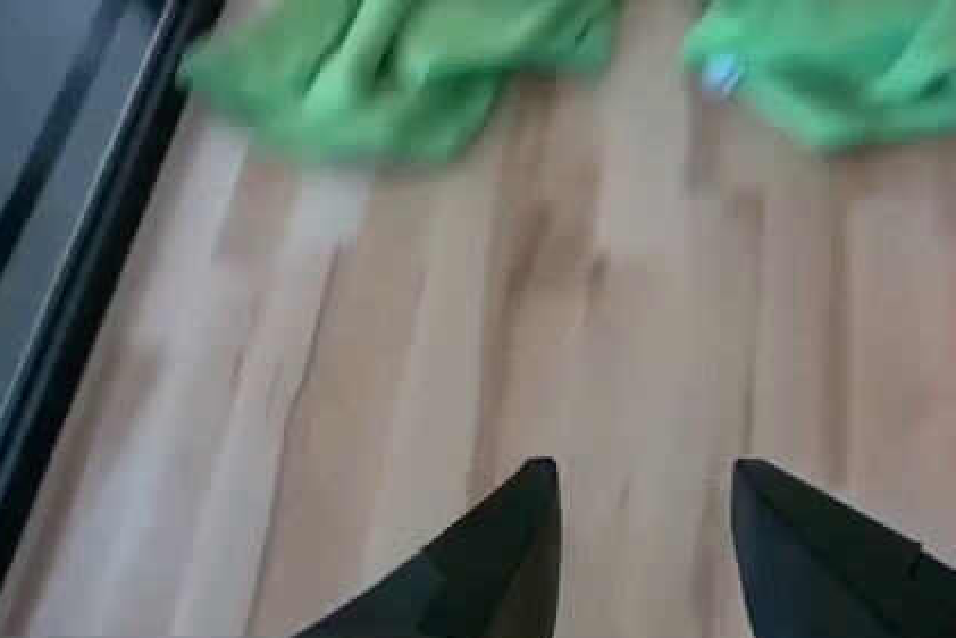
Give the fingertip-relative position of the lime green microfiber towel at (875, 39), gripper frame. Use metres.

0.141m right, 0.083m up, 0.318m forward

